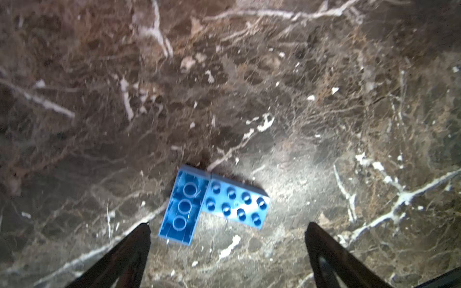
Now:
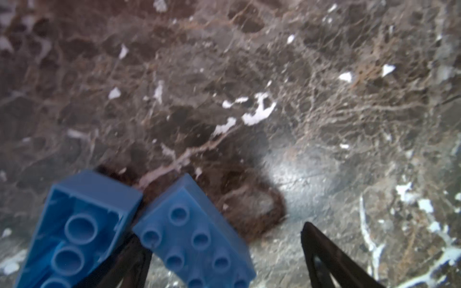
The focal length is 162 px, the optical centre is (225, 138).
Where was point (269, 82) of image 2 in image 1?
[269, 107]
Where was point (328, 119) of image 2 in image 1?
[305, 122]
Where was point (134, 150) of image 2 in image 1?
[203, 152]
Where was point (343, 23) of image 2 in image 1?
[305, 70]
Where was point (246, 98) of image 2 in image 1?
[258, 117]
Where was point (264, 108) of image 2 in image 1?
[268, 121]
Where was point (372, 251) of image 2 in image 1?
[348, 199]
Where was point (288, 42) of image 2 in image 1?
[276, 85]
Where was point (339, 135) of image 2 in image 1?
[313, 130]
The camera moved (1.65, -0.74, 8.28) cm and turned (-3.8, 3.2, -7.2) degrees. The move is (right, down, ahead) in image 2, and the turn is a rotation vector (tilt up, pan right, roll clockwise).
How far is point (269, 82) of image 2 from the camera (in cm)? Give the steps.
In image 1: (269, 107)
Lens distortion: small
Without the rotation = (269, 107) rotated by (3.8, -3.2, 7.2) degrees = (264, 101)
Shift in y = 101 - 82 = 19 px
Pixels from centre = 101 - 138 = -37 px
Depth = (focal length * move down - pixels from centre * move ahead) / shift = (162 * (-0.74) - (-37) * 8.28) / 19 = (-119.88 - (-306.36)) / 19 = 186.48 / 19 = 9.8 cm
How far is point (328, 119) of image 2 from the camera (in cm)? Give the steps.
In image 1: (305, 122)
Lens distortion: small
Without the rotation = (305, 122) rotated by (3.8, -3.2, 7.2) degrees = (297, 121)
Shift in x = 297 - 328 = -31 px
Pixels from centre = 297 - 225 = 72 px
Depth = (focal length * move right - pixels from centre * move ahead) / shift = (162 * 1.65 - 72 * 8.28) / (-31) = (267.3 - 596.16) / (-31) = -328.86 / (-31) = 10.6 cm
